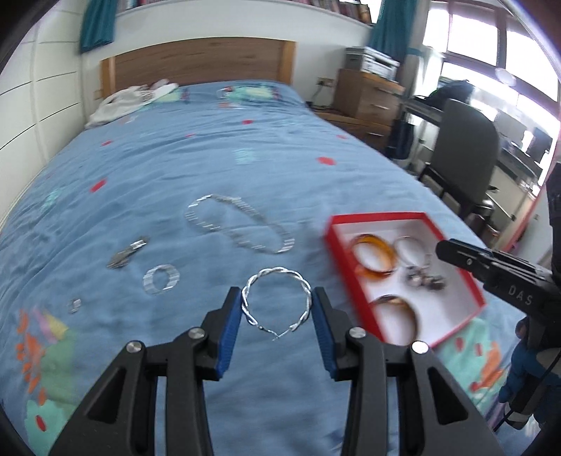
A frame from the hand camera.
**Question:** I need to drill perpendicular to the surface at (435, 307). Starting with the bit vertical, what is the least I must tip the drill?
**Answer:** 2 degrees

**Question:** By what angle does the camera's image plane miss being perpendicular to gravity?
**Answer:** 48 degrees

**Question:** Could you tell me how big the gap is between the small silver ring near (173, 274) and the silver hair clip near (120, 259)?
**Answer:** 37 mm

